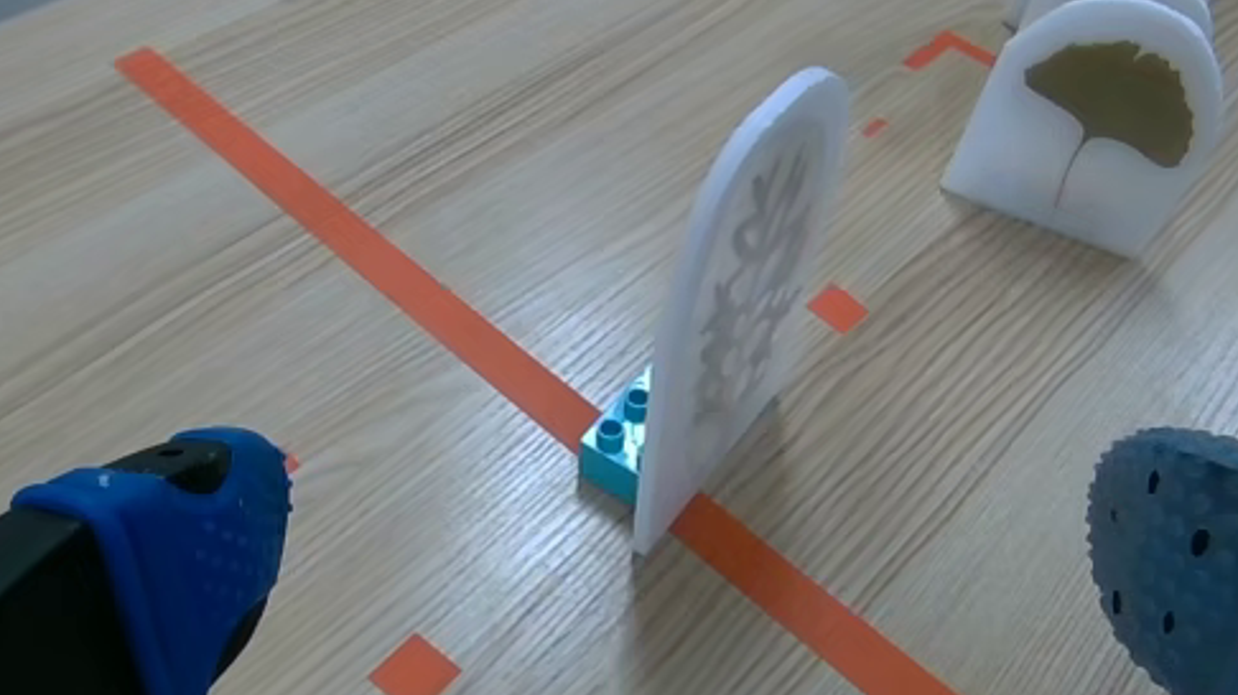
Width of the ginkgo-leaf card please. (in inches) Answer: 4 inches
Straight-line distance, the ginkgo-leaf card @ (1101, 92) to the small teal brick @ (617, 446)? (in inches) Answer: 10 inches
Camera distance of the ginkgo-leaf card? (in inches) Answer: 15 inches
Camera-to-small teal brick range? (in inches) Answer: 13 inches
